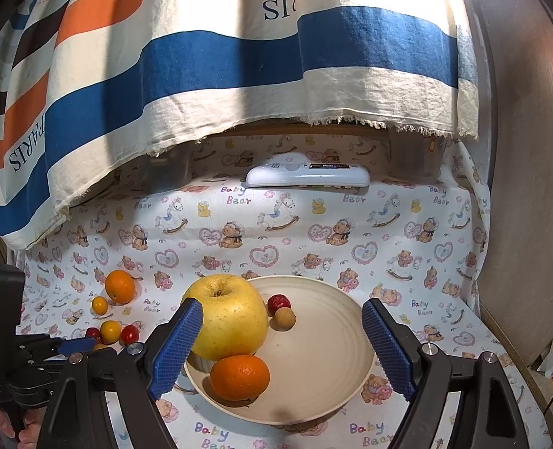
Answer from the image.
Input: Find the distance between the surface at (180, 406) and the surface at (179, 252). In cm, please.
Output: About 19.0 cm.
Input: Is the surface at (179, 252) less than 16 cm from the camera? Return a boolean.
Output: False
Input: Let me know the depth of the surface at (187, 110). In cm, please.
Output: About 18.1 cm.
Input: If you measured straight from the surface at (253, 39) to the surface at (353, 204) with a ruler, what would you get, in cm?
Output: About 24.1 cm.
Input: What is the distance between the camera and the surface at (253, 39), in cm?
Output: About 22.1 cm.
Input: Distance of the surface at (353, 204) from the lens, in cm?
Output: About 26.1 cm.
